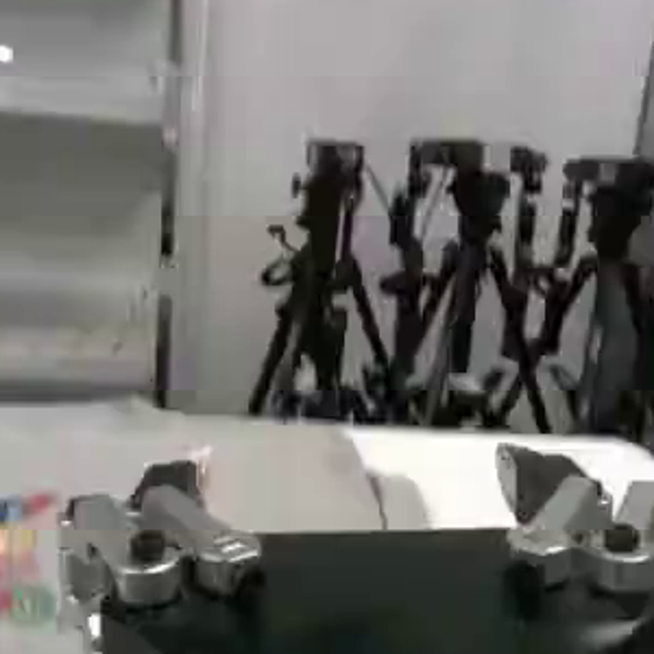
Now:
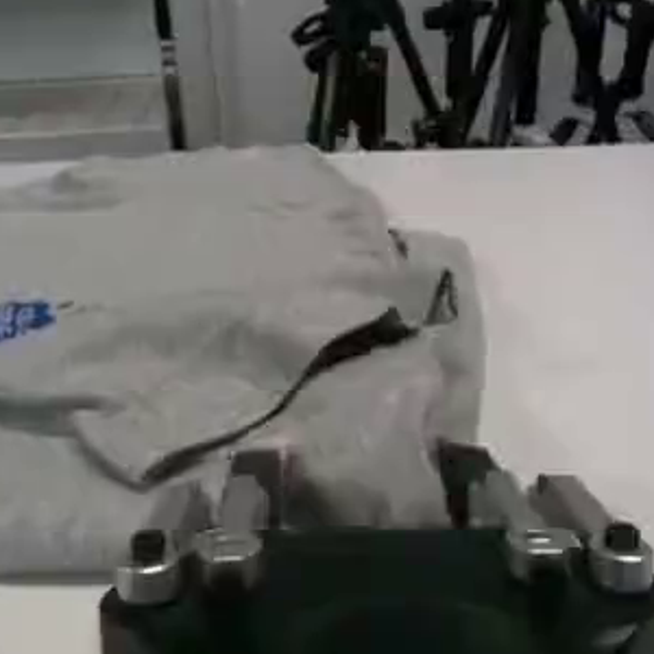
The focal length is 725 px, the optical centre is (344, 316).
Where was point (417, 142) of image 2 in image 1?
[366, 385]
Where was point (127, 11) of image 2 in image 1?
[120, 236]
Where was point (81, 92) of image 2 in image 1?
[65, 312]
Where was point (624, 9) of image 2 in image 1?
[544, 282]
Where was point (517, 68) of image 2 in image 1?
[455, 331]
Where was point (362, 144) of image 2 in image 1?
[318, 386]
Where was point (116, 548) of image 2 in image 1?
out of view
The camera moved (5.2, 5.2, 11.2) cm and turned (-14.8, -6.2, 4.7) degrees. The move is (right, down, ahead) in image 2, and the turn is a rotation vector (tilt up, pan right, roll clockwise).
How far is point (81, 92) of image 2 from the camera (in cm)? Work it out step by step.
Match in image 1: (65, 312)
Lens distortion: small
With the camera's turn undone = (65, 312) rotated by (14.8, 6.2, -4.7) degrees = (138, 144)
Disparity in x = 138 - 81 = 57 px
Pixels from centre = 138 - 344 = -206 px
Depth = (focal length * move right - pixels from centre * move ahead) / disparity = (725 * 5.2 - (-206) * 11.2) / 57 = (3770 - (-2307.2)) / 57 = 6077.2 / 57 = 106.6 cm
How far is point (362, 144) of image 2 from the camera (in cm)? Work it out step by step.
Match in image 1: (318, 386)
Lens distortion: small
With the camera's turn undone = (318, 386) rotated by (14.8, 6.2, -4.7) degrees = (395, 196)
Disparity in y = 196 - 144 = 52 px
Pixels from centre = 196 - 316 = -120 px
Depth = (focal length * move down - pixels from centre * move ahead) / disparity = (725 * 5.2 - (-120) * 11.2) / 52 = (3770 - (-1344)) / 52 = 5114 / 52 = 98.3 cm
